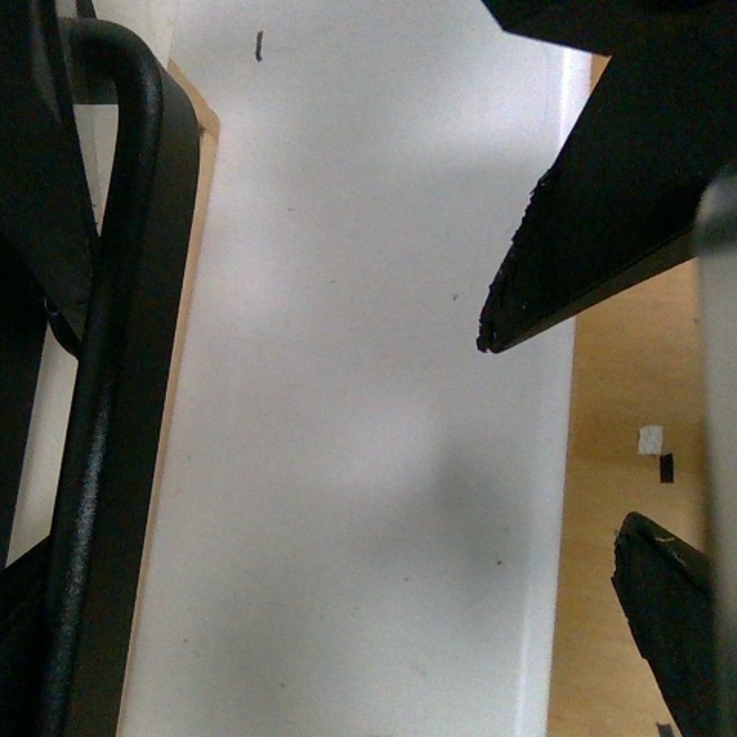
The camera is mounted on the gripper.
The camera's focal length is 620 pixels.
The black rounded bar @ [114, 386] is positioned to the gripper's left.
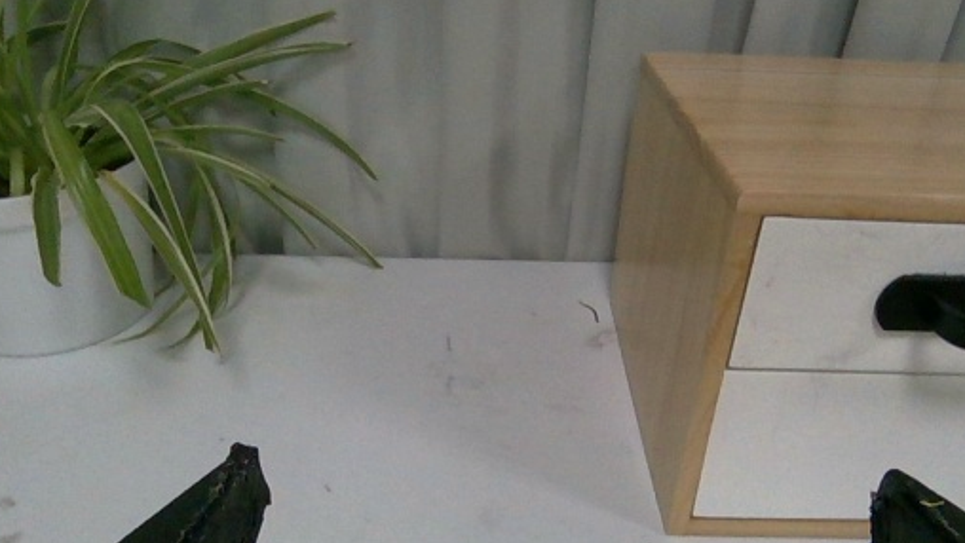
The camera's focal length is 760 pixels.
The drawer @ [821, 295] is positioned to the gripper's right.
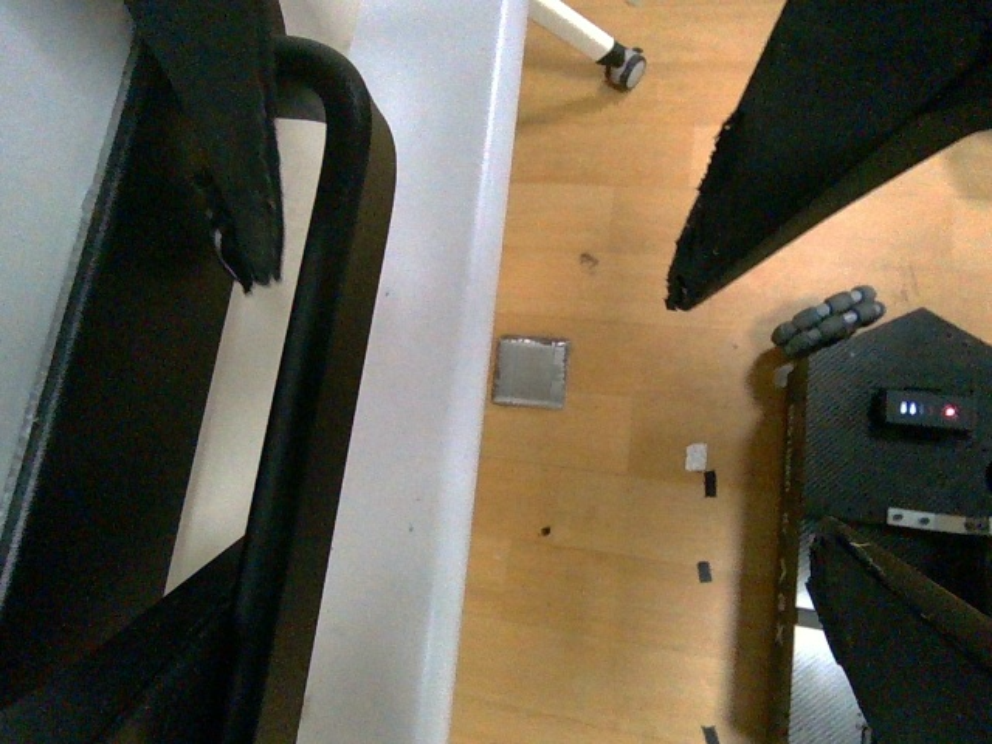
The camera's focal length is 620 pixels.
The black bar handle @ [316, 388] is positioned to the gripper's left.
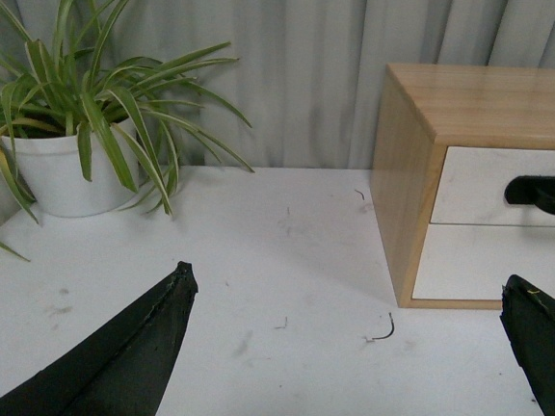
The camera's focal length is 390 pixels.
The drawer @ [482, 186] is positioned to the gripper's right.
